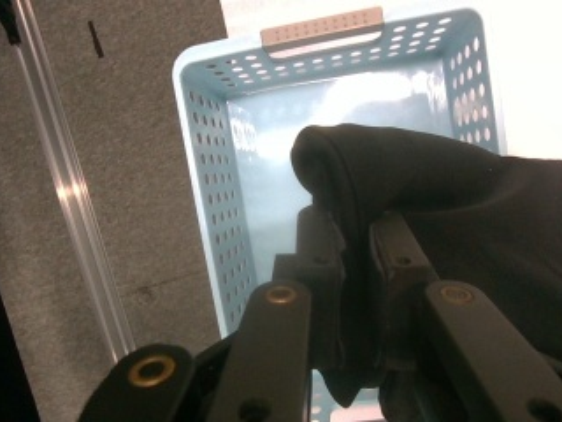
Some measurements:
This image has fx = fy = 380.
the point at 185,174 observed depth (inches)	40.6
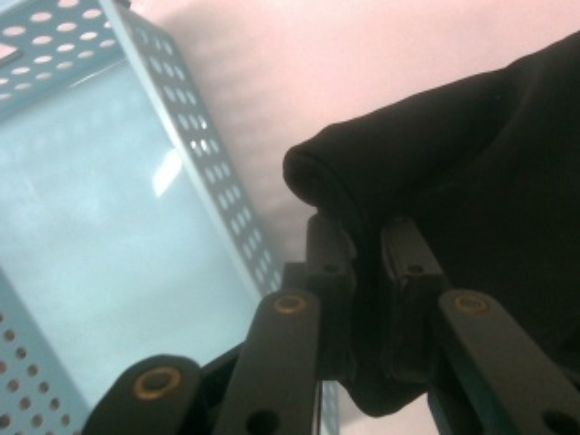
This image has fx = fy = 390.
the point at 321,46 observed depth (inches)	9.2
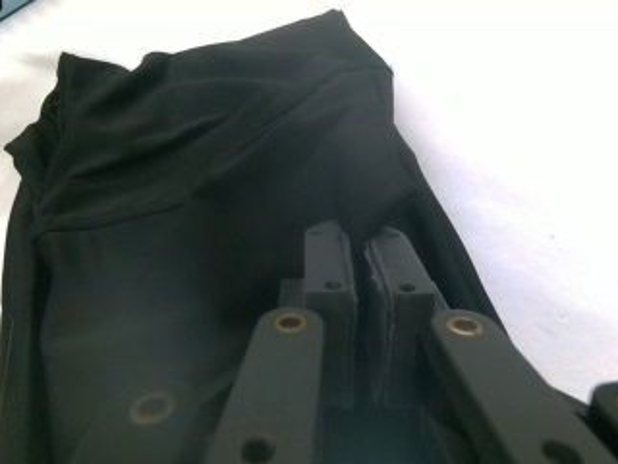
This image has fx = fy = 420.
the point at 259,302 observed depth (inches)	5.9
